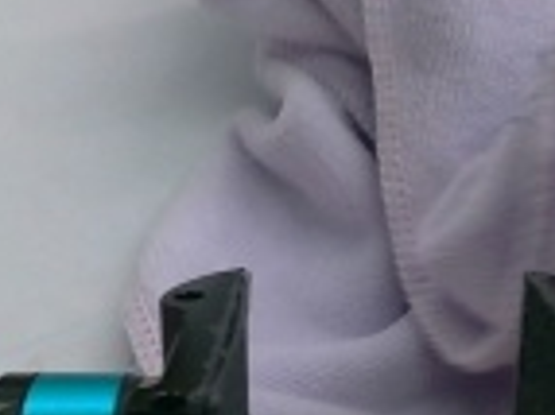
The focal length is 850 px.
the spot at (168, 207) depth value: 198 millimetres
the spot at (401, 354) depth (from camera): 157 millimetres
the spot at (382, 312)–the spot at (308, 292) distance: 16 millimetres
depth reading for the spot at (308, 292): 175 millimetres
